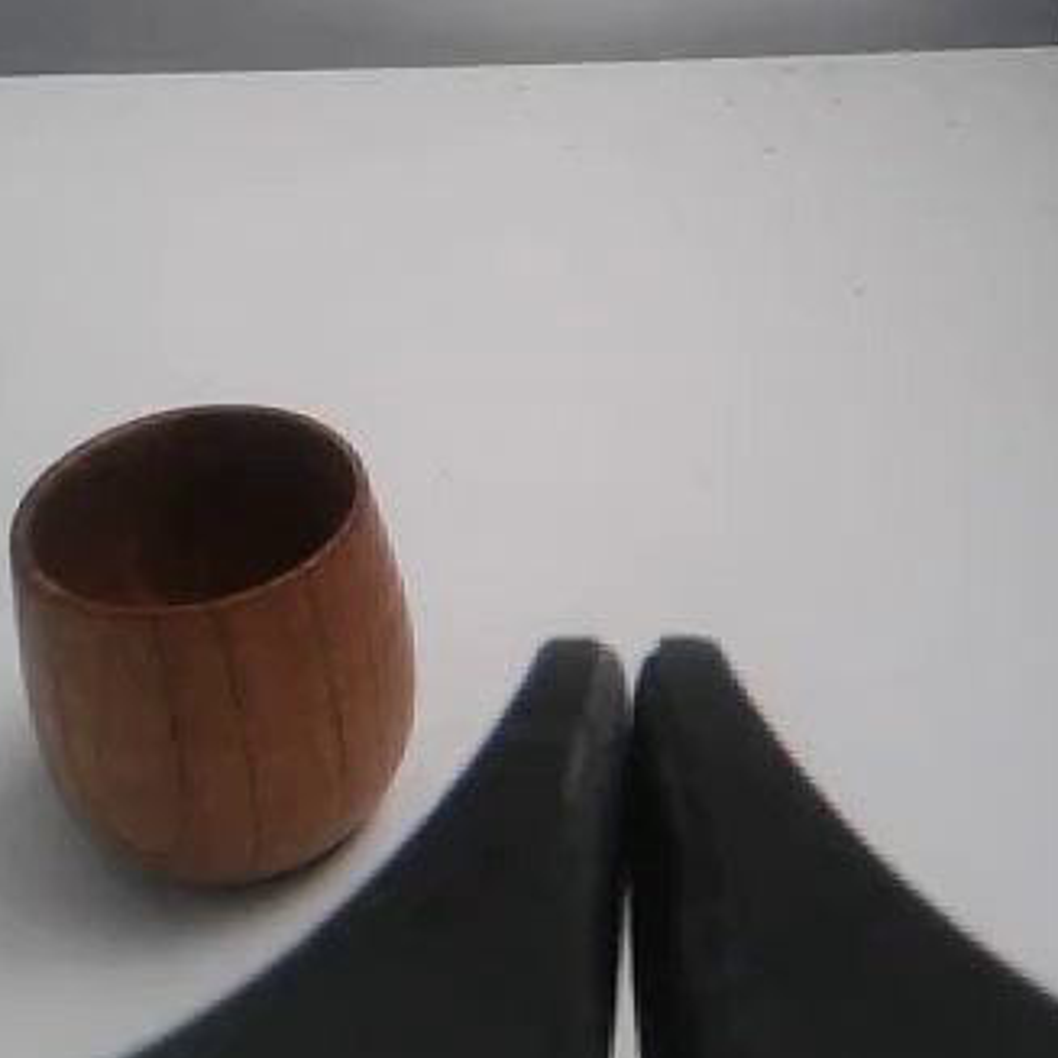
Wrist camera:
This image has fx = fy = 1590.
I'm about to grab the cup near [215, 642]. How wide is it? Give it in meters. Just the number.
0.071
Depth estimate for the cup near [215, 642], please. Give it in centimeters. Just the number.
28.2
